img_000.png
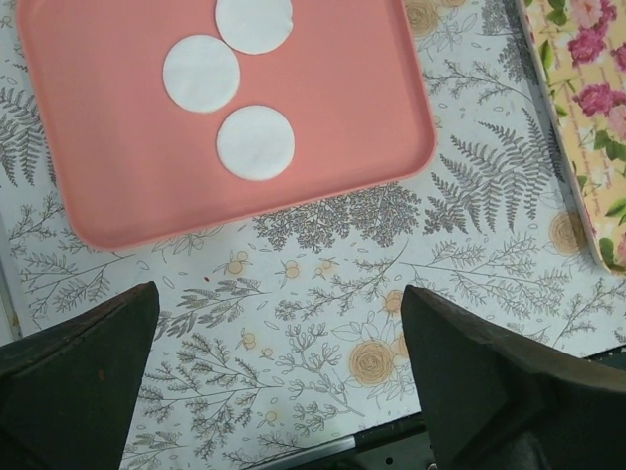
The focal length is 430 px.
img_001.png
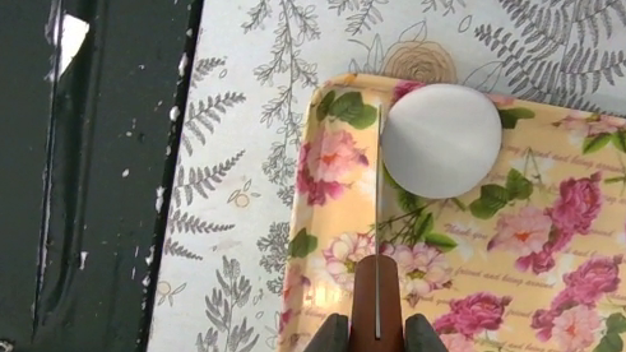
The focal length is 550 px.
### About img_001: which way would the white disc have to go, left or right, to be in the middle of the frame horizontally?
left

